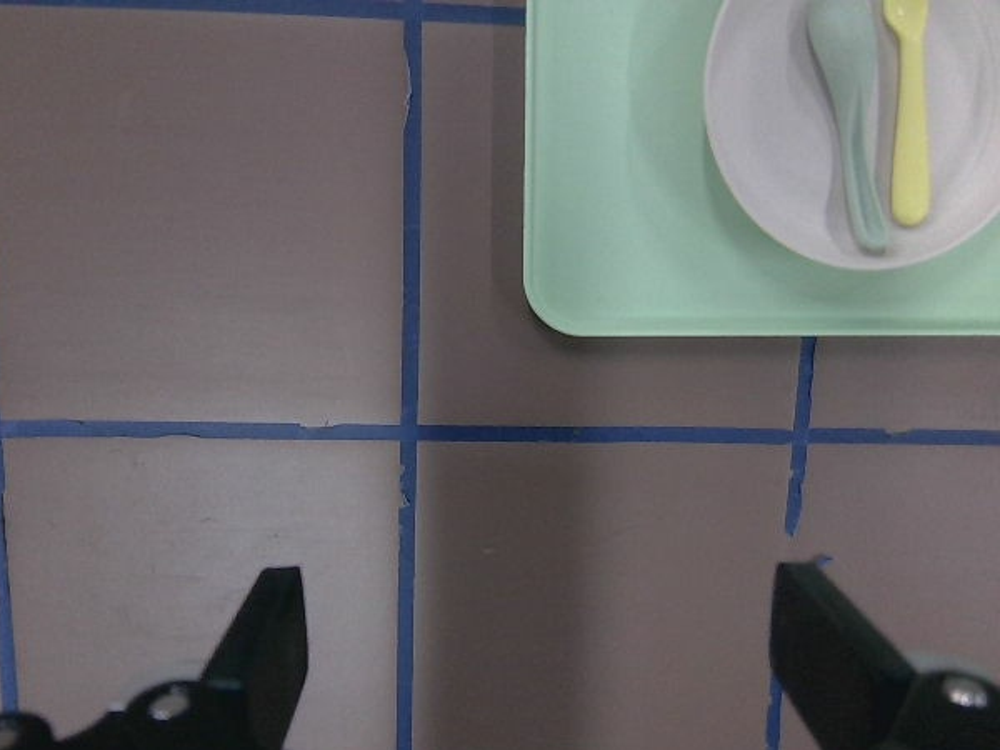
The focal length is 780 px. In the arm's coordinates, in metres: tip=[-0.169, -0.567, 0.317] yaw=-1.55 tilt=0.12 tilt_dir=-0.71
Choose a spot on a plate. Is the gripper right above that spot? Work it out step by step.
Plate: pixel (772, 129)
Going straight down, the gripper lands at: (470, 405)
Gap right in the picture ~ 0.171 m
Gap up in the picture ~ 0.153 m
Picture right, in the arm's axes = (cos(yaw), sin(yaw)) = (cos(-1.55), sin(-1.55)) = (0.021, -1.000)
Picture up, in the arm's axes = (-sin(yaw), cos(yaw)) = (1.000, 0.021)
Move = gap right * picture right + gap up * picture up = 0.171 * (0.021, -1.000) + 0.153 * (1.000, 0.021) = (0.157, -0.168) m
New position = tip + move = (-0.169, -0.567) + (0.157, -0.168) = (-0.012, -0.735) m
Distance to move = sqrt(0.157**2 + (-0.168)**2) = 0.230 m
Lined up (within 0.02 m)? 0.230 >= 0.02, so no
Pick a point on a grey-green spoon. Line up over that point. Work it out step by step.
Grey-green spoon: pixel (842, 34)
Going straight down, the gripper lands at: (470, 405)
Gap right in the picture ~ 0.208 m
Gap up in the picture ~ 0.204 m
Picture right, in the arm's axes = (cos(yaw), sin(yaw)) = (cos(-1.55), sin(-1.55)) = (0.021, -1.000)
Picture up, in the arm's axes = (-sin(yaw), cos(yaw)) = (1.000, 0.021)
Move = gap right * picture right + gap up * picture up = 0.208 * (0.021, -1.000) + 0.204 * (1.000, 0.021) = (0.208, -0.204) m
New position = tip + move = (-0.169, -0.567) + (0.208, -0.204) = (0.039, -0.771) m
Distance to move = sqrt(0.208**2 + (-0.204)**2) = 0.291 m
Lined up to begin with (within 0.02 m)? 0.291 >= 0.02, so no
